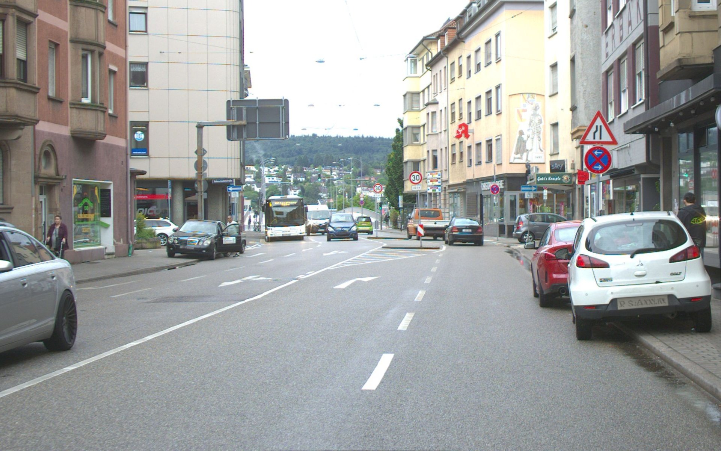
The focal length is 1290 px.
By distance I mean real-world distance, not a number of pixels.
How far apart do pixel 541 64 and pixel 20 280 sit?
6614 centimetres

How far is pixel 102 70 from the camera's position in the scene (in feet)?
135

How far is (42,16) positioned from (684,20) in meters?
17.8

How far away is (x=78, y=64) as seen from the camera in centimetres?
3980

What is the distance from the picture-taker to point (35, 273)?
1325 cm

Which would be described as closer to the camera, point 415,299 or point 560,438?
point 560,438

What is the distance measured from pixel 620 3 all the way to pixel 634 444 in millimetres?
31647

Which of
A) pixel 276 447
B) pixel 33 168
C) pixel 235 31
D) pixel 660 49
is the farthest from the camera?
pixel 235 31

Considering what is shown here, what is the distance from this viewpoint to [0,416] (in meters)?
9.69

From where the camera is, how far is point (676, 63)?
24773 mm

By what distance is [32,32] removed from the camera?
34.3 meters

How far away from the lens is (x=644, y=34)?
32.5 m

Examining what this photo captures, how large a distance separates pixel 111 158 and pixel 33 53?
30.8 feet

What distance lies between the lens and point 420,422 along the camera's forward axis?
956 centimetres

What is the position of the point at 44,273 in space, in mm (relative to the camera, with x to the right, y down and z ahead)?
(-3310, 553, 13600)

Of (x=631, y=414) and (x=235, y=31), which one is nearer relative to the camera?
(x=631, y=414)

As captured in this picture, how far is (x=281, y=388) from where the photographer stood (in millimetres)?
11507

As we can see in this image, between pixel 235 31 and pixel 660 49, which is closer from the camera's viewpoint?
pixel 660 49

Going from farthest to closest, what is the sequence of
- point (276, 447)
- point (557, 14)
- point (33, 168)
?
point (557, 14) → point (33, 168) → point (276, 447)

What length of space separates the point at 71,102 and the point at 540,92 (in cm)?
4250

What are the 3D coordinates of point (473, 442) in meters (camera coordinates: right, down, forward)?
(0.78, 1.50, 8.77)

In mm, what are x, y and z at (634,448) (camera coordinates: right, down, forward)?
(1871, 1531, 8705)

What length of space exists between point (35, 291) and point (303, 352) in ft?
9.95
